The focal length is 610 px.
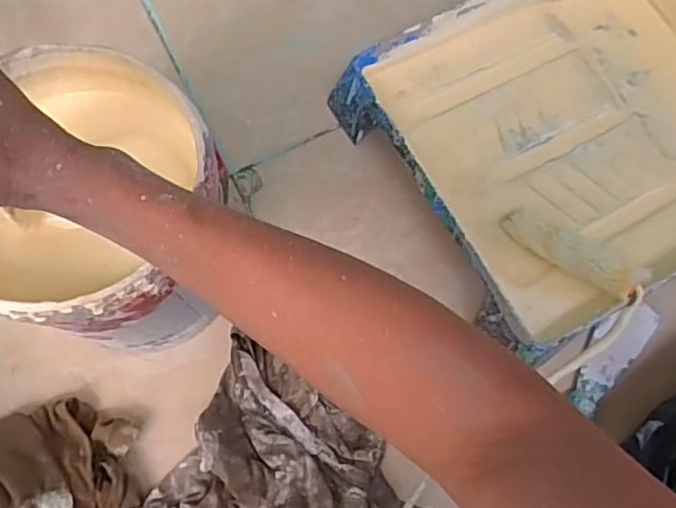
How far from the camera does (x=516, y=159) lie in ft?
1.761

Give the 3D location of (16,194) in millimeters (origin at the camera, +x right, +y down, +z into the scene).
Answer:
(-132, -24, 248)

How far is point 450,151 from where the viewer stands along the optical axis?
53.4cm

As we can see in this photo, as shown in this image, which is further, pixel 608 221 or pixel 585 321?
pixel 608 221

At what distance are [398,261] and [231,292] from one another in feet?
0.990

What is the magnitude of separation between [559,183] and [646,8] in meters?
0.220

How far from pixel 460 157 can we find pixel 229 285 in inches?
12.84

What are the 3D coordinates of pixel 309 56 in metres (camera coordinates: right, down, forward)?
(-0.029, -0.197, 0.614)

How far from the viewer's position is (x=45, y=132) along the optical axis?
0.252 m

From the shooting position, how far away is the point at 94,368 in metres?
0.511

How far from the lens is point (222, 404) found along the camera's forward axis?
501 millimetres

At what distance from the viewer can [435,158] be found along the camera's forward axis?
0.529m

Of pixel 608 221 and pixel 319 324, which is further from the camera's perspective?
pixel 608 221

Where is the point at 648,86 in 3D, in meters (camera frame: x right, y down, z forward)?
(0.292, -0.156, 0.583)

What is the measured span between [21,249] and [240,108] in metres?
0.263

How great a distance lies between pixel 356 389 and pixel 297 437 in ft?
0.810

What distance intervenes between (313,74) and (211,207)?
37.7 cm

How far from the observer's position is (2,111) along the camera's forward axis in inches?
9.42

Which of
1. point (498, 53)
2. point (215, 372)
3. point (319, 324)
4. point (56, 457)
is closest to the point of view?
point (319, 324)

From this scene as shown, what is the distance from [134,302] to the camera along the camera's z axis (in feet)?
1.170

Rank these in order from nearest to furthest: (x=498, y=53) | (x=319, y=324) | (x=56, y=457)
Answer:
(x=319, y=324), (x=56, y=457), (x=498, y=53)

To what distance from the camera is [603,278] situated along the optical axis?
0.466 metres
